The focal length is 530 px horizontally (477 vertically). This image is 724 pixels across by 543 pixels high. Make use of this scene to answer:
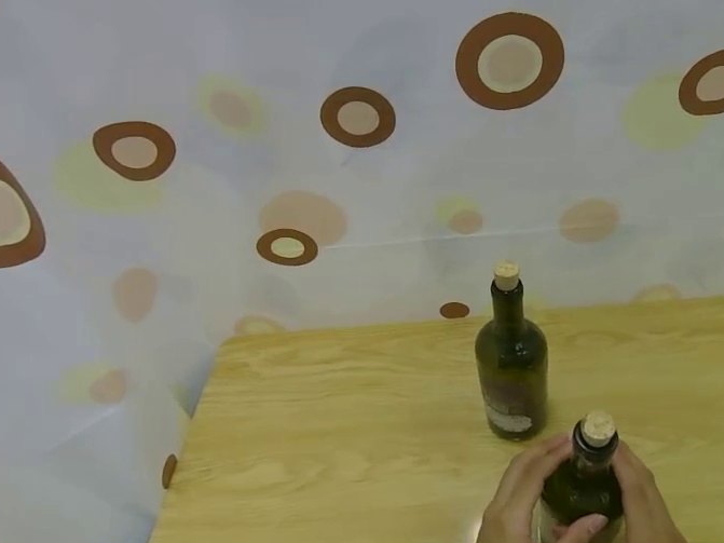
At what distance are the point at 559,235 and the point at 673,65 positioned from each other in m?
0.252

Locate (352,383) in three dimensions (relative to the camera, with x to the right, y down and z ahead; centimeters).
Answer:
(-1.0, 16.8, 75.0)

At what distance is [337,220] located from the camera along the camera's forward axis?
25.97 inches

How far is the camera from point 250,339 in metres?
0.852

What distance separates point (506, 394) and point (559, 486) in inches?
5.76

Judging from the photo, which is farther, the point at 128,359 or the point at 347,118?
the point at 128,359

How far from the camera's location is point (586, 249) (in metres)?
0.649

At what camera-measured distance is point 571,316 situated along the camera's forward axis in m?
0.744

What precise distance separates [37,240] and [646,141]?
0.578 meters

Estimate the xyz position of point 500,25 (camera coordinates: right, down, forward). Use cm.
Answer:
(12.2, -24.2, 45.2)

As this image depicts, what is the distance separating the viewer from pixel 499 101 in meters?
0.501

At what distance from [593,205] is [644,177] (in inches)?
2.60

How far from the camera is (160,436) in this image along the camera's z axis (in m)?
0.718

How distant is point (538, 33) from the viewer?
0.449m

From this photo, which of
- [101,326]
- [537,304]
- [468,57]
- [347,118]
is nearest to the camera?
[468,57]

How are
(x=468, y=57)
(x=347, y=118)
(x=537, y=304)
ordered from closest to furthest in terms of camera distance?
(x=468, y=57) < (x=347, y=118) < (x=537, y=304)

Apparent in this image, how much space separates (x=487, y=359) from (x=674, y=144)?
0.322 metres

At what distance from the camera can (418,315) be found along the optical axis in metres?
0.791

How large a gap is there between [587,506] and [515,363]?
0.157m

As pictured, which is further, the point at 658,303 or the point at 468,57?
the point at 658,303

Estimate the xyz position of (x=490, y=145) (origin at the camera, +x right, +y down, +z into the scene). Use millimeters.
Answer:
(134, -146, 542)

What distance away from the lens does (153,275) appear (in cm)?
69.8

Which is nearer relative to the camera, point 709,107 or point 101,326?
point 709,107
